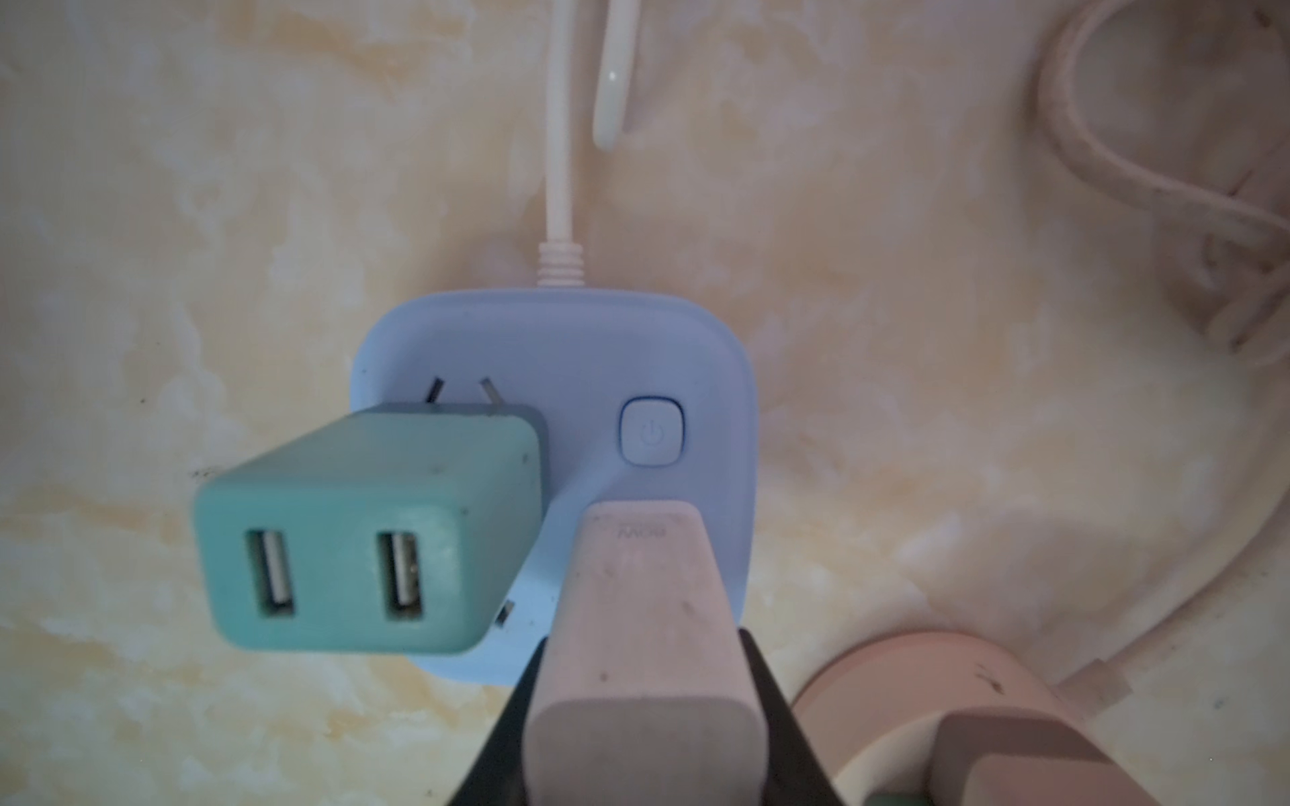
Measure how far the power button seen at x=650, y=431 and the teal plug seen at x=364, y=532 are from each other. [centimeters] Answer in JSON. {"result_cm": 5.4}
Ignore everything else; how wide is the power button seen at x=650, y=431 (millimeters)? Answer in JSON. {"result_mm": 13}
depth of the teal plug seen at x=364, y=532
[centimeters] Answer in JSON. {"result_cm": 6.2}
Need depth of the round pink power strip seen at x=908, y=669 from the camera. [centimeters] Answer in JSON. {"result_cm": 13.7}
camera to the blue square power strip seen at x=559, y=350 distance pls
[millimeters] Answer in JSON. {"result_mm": 93}
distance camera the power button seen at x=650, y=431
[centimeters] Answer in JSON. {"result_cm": 9.6}
